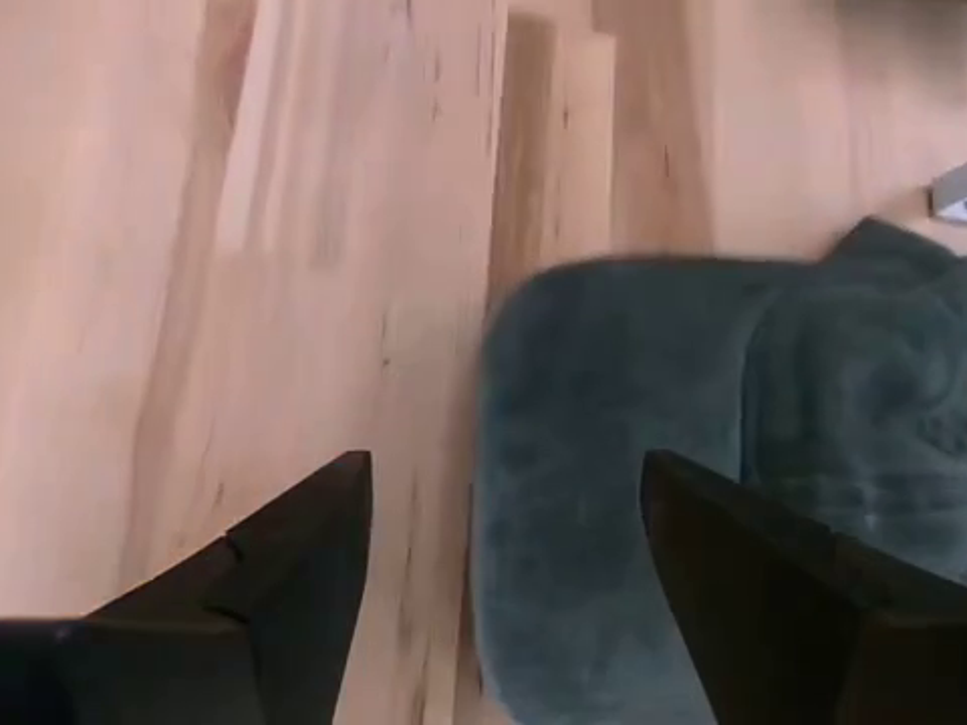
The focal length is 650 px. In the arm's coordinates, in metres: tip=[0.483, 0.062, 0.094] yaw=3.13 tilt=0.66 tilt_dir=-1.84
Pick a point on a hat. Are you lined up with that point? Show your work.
Hat: pixel (746, 464)
Spot straight below the gripper: (430, 505)
Gap right in the image ~ 0.079 m
Gap up in the image ~ 0.009 m
Image right, in the arm's axes = (cos(yaw), sin(yaw)) = (cos(3.13), sin(3.13)) = (-1.000, 0.012)
Image up, in the arm's axes = (-sin(yaw), cos(yaw)) = (-0.012, -1.000)
Move = gap right * image right + gap up * image up = 0.079 * (-1.000, 0.012) + 0.009 * (-0.012, -1.000) = (-0.079, -0.008) m
Target = tip + move = (0.483, 0.062) + (-0.079, -0.008) = (0.404, 0.054) m
Distance to move = sqrt((-0.079)**2 + (-0.008)**2) = 0.079 m
Lined up (within 0.02 m)? 0.079 >= 0.02, so no
